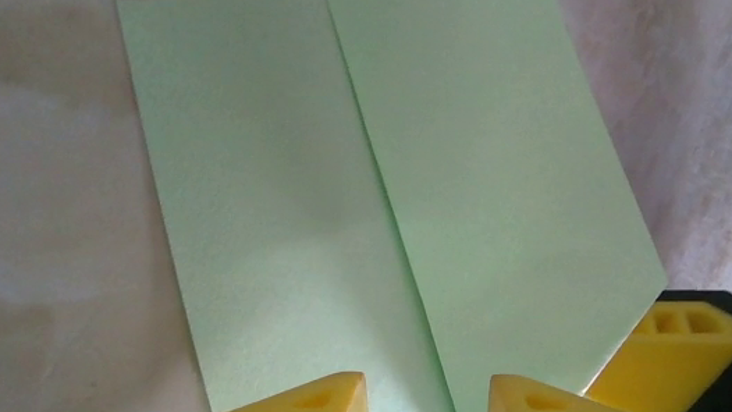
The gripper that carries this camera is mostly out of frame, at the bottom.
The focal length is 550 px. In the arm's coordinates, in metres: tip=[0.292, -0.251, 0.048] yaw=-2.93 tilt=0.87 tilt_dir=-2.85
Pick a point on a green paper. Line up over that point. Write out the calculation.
Green paper: pixel (298, 287)
Spot straight below the gripper: (302, 323)
Offset right in the image: about 0.000 m
Offset up in the image: about 0.009 m
Image right, in the arm's axes = (cos(yaw), sin(yaw)) = (cos(-2.93), sin(-2.93)) = (-0.978, -0.210)
Image up, in the arm's axes = (-sin(yaw), cos(yaw)) = (0.210, -0.978)
Move = offset right * image right + offset up * image up = 0.000 * (-0.978, -0.210) + 0.009 * (0.210, -0.978) = (0.002, -0.009) m
Target = tip + move = (0.292, -0.251) + (0.002, -0.009) = (0.294, -0.260) m
Distance to move = sqrt(0.002^2 + (-0.009)^2) = 0.009 m
Lined up already (within 0.02 m)? 0.009 < 0.02, so yes
